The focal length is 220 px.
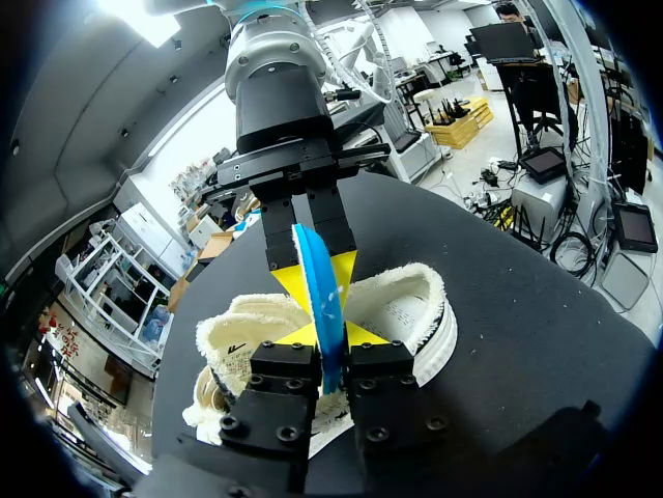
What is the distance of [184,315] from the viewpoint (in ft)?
1.521

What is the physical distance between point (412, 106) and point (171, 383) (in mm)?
2759

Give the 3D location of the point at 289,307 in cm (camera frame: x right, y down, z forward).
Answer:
(-2.7, 3.9, 12.7)

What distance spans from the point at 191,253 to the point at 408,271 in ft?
13.124

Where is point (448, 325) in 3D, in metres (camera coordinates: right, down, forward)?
(0.069, 0.050, 0.113)

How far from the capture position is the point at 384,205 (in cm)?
30.0

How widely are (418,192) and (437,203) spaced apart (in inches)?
1.76

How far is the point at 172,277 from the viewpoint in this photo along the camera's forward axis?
3101mm

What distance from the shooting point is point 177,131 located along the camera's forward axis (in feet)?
10.951

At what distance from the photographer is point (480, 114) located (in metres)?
1.673

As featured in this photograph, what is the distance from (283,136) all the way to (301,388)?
13.6 centimetres

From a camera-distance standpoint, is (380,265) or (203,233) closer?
(380,265)

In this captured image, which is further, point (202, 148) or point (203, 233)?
point (202, 148)

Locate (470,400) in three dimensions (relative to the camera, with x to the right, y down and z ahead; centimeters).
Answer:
(8.8, 10.1, 9.1)

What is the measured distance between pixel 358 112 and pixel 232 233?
1199 millimetres

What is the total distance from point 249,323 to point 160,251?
170.51 inches

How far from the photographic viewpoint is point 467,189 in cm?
129.2

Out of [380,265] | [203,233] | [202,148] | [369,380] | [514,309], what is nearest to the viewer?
[369,380]

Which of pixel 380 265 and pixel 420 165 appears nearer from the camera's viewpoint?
pixel 380 265

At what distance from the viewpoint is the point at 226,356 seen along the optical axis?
99 millimetres

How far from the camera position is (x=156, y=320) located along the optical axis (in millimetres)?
2222

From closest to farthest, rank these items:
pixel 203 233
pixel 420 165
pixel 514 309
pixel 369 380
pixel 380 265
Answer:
pixel 369 380, pixel 514 309, pixel 380 265, pixel 420 165, pixel 203 233

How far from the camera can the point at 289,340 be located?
0.091 metres
